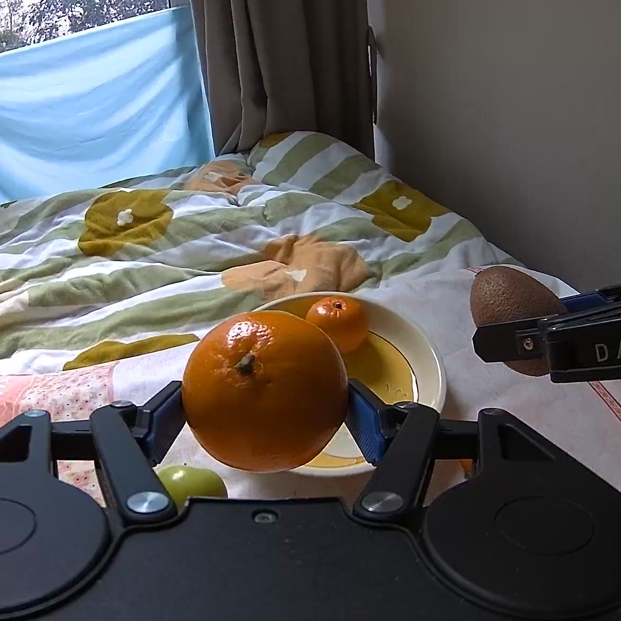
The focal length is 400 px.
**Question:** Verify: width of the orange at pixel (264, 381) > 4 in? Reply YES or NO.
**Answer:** NO

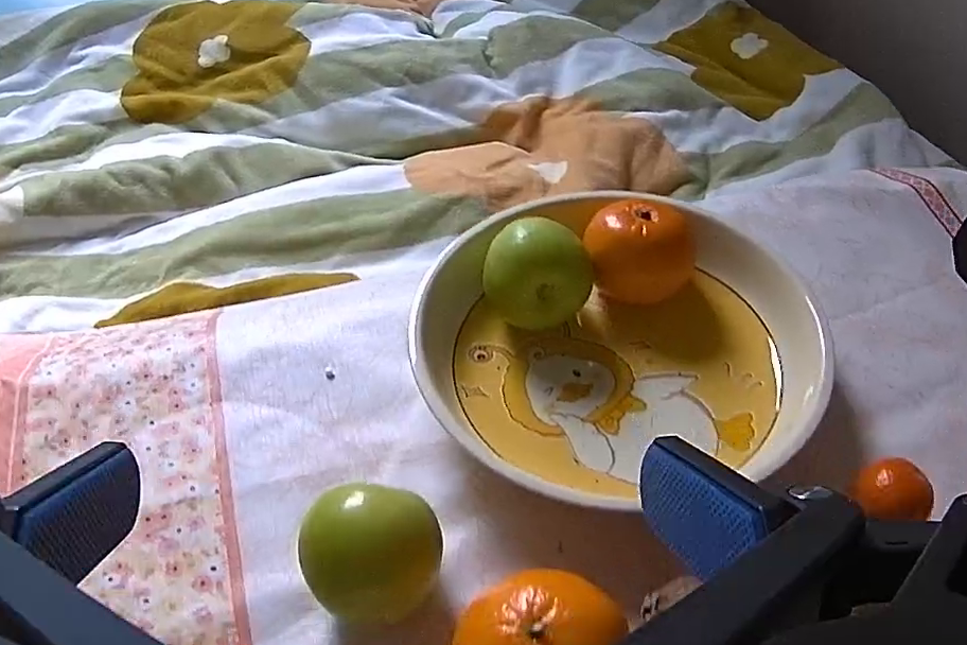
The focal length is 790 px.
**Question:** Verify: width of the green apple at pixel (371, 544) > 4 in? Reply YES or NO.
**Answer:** NO

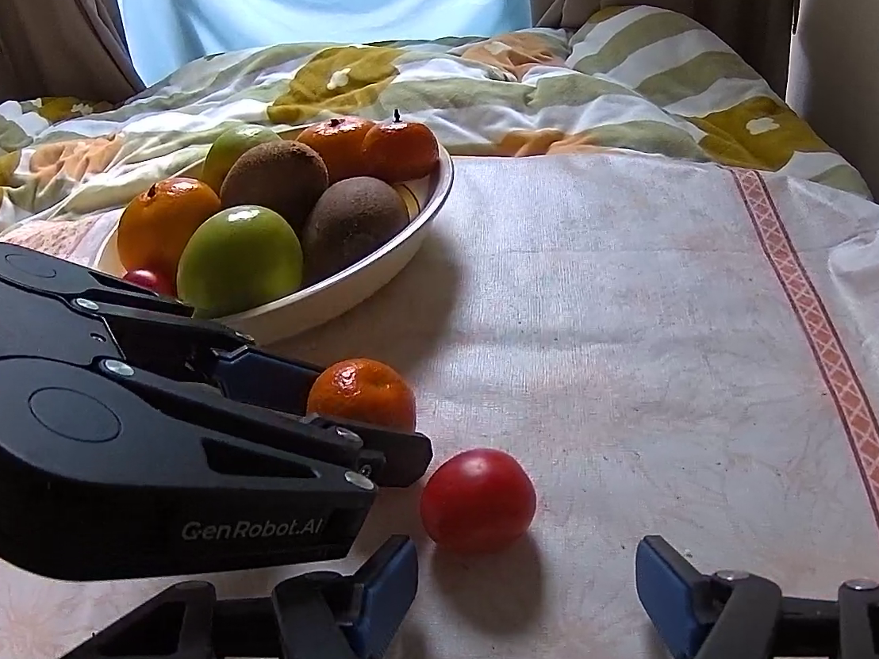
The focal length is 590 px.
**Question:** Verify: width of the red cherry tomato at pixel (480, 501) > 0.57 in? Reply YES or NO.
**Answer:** YES

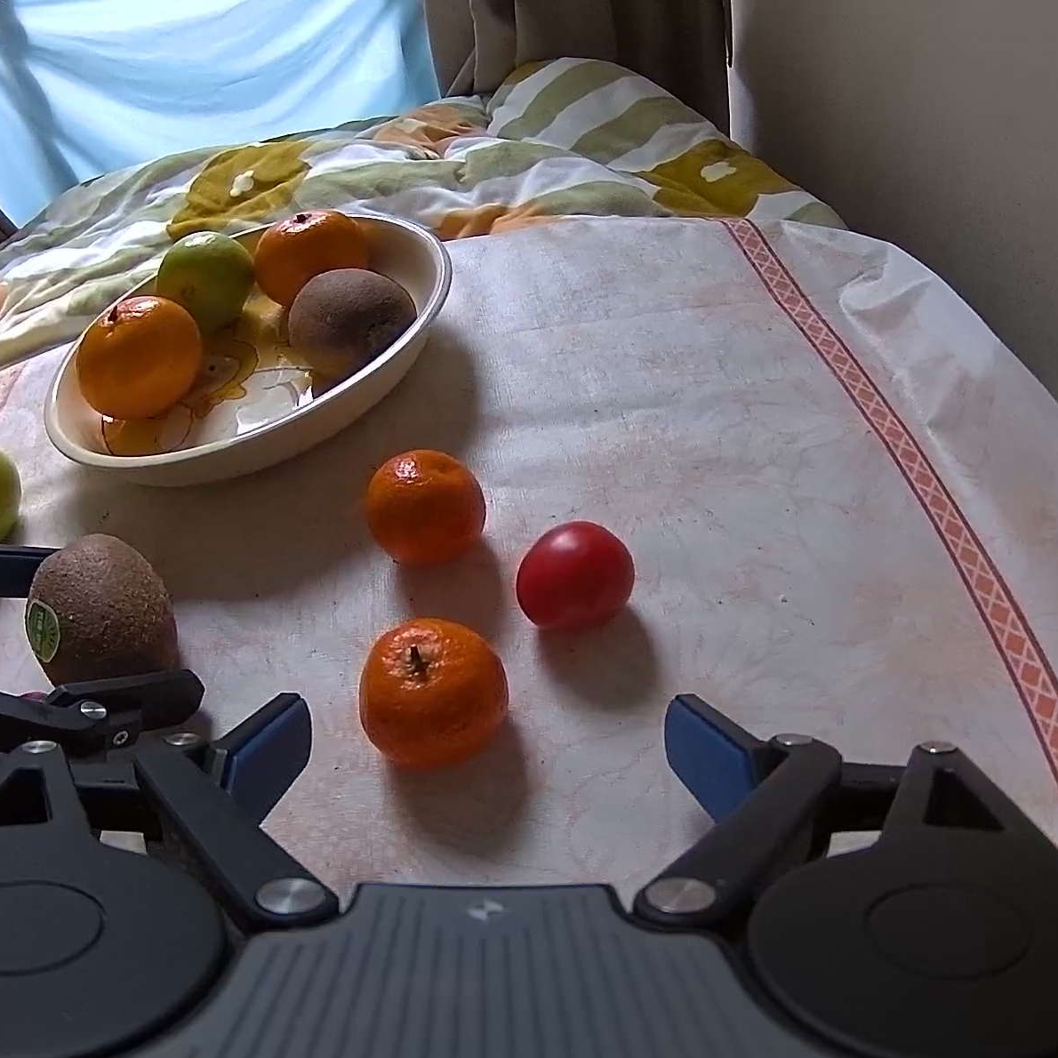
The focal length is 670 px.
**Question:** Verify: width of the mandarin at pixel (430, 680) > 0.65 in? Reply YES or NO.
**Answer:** YES

